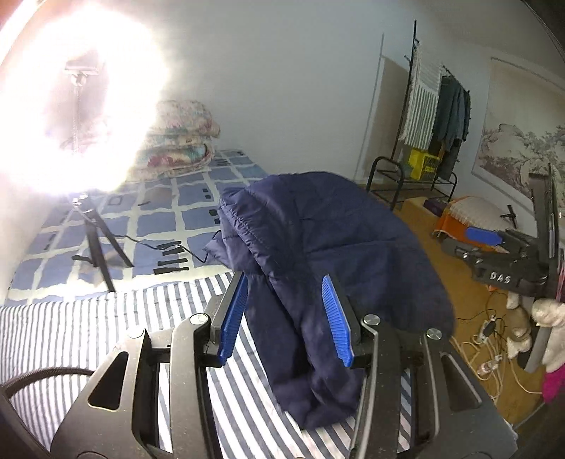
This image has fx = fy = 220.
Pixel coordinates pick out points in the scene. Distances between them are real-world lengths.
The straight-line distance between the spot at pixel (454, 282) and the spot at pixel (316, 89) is 1764 mm.
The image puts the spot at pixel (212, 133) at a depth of 881 mm.
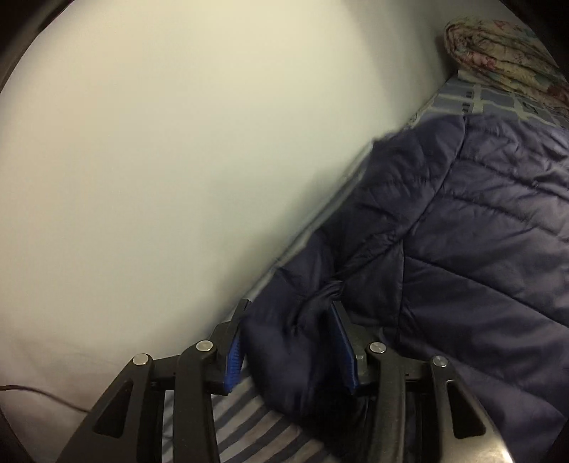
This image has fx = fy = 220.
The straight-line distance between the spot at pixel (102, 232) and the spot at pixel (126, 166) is 72 mm.
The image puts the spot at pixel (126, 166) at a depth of 167 mm.
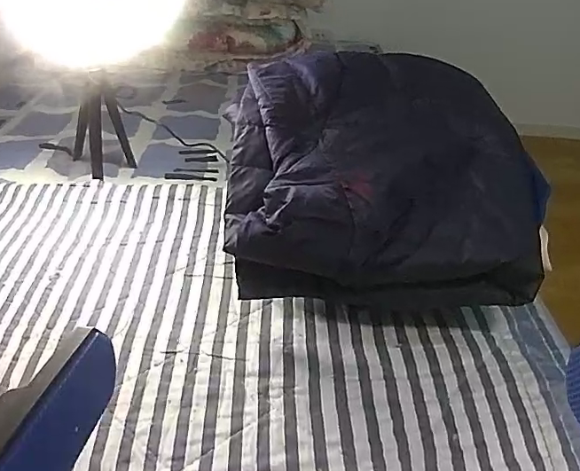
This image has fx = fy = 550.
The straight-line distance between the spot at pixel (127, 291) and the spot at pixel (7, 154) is 440 mm.
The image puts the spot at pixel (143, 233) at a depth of 706 mm.
